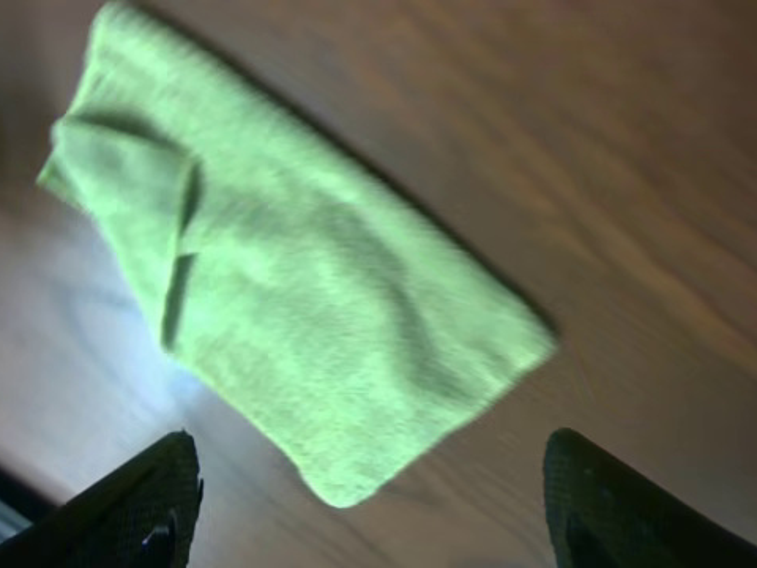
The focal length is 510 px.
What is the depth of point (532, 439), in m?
0.320
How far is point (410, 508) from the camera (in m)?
0.348
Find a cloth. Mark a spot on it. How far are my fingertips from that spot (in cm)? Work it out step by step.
Where the fingertips would meet: at (363, 469), depth ≈ 9.5 cm
Cloth: at (328, 313), depth ≈ 31.5 cm
Forward = object depth − fingertip depth = 31.5 − 9.5 = 22.0 cm
Right of the fingertips ≈ -2.2 cm
Down from the fingertips ≈ -1.5 cm
Total distance = √(forward² + right² + down²) = √(22.0² + (-2.2)² + (-1.5)²) = 22.2 cm
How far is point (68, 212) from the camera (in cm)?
32.5
